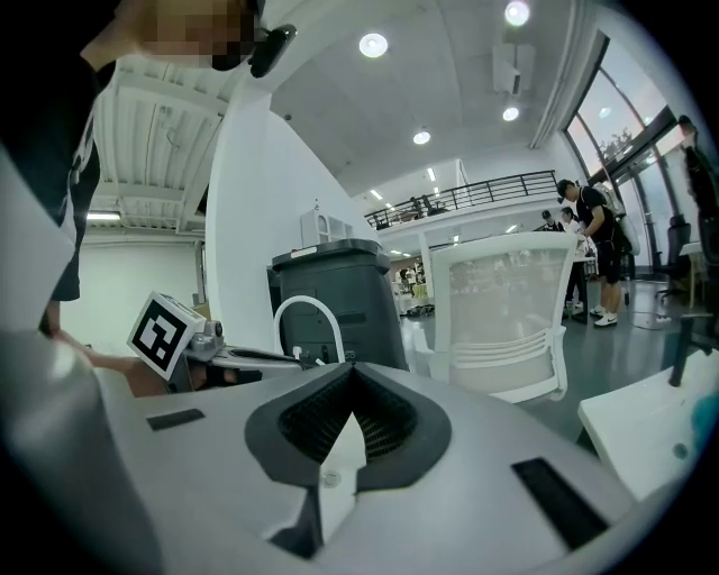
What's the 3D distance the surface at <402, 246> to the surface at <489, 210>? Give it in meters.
3.06 metres

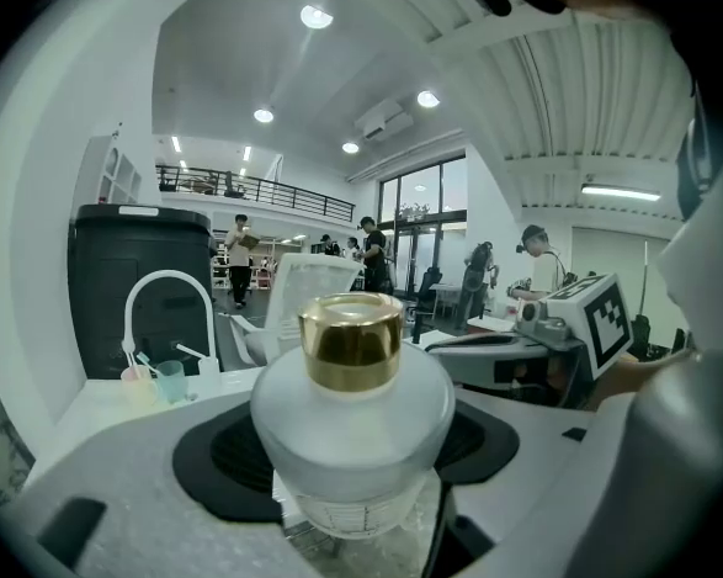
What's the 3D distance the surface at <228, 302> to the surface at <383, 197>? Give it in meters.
5.87 metres

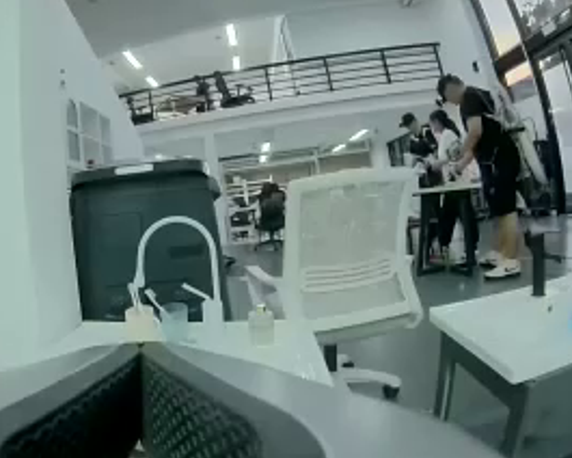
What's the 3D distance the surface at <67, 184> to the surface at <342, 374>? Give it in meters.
1.29 metres

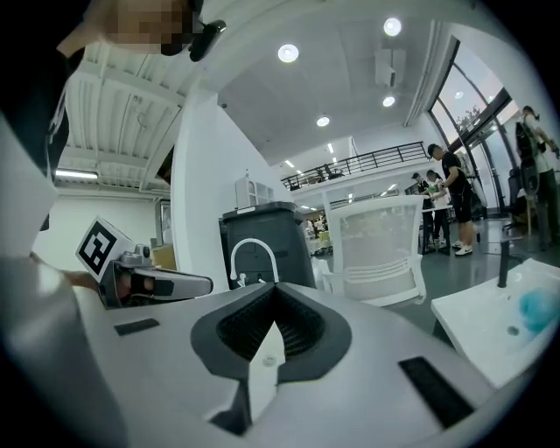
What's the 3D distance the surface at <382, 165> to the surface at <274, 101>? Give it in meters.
4.76 metres

